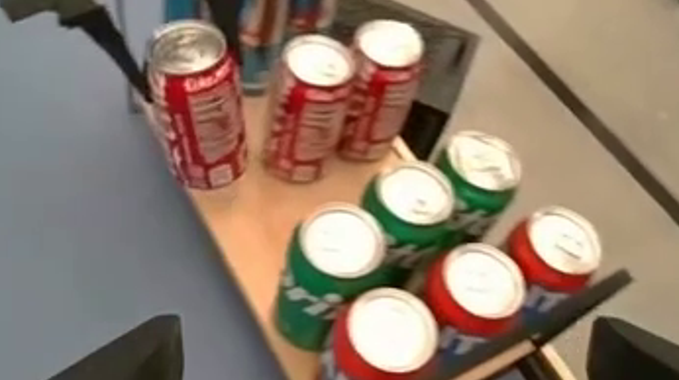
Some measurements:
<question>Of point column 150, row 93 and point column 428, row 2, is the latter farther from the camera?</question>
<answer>Yes.</answer>
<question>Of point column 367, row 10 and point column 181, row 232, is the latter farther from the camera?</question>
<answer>No.</answer>
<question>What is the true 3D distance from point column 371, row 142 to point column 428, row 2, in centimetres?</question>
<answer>182.9</answer>
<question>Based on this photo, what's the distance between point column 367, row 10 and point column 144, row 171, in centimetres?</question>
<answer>75.5</answer>
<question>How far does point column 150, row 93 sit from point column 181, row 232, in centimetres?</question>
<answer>15.8</answer>
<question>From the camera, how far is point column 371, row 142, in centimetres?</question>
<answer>57.7</answer>
